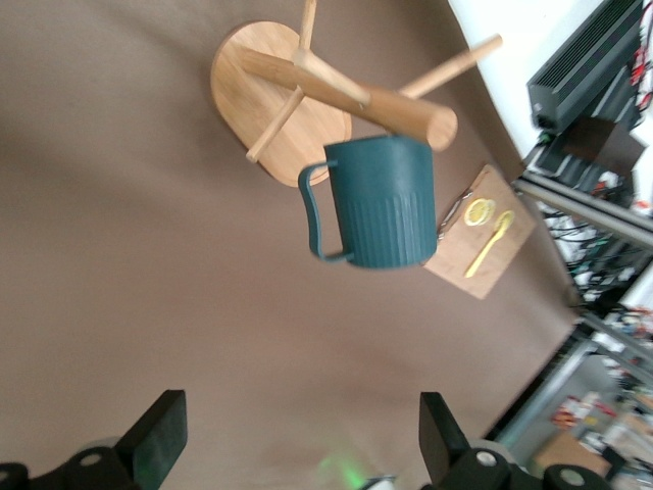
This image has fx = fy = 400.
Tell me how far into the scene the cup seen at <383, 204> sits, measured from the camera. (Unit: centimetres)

27.4cm

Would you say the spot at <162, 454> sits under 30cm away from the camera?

yes

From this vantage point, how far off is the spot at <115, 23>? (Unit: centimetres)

34.9cm

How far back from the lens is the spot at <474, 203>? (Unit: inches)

30.7in

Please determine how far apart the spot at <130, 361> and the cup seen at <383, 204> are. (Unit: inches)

17.4in

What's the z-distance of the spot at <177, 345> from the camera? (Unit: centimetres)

56.3cm

